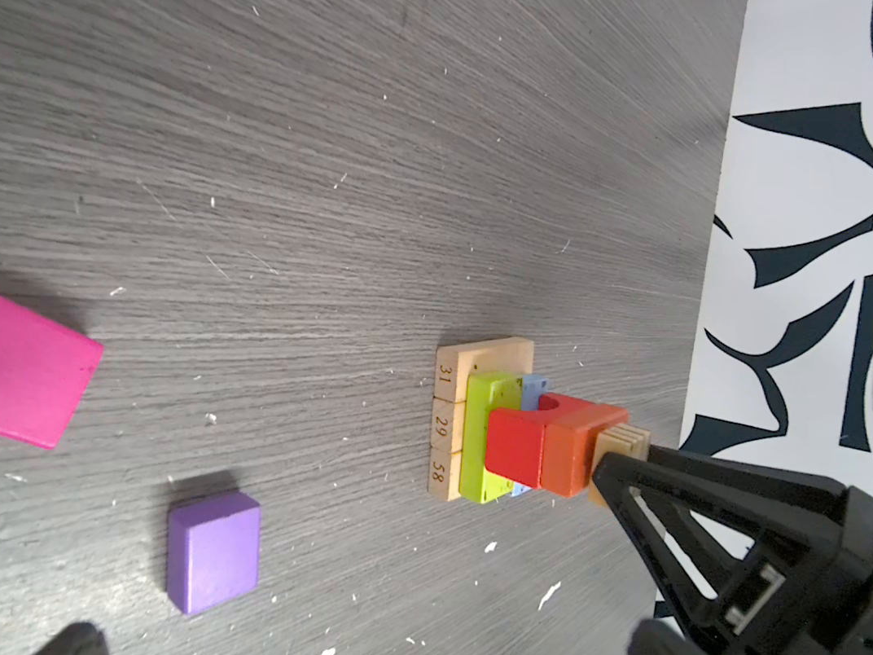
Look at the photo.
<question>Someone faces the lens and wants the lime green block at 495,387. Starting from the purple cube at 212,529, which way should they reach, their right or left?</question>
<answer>Left.</answer>
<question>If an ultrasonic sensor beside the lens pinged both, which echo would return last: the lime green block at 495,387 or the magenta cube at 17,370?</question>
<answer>The lime green block.</answer>
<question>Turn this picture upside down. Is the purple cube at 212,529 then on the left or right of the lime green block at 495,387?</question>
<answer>Right.</answer>
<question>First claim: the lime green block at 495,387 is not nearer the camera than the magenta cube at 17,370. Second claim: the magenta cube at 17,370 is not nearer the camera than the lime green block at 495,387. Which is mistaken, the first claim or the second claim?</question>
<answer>The second claim.</answer>
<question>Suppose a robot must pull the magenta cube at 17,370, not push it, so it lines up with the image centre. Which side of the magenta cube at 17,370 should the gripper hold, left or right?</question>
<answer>Right.</answer>
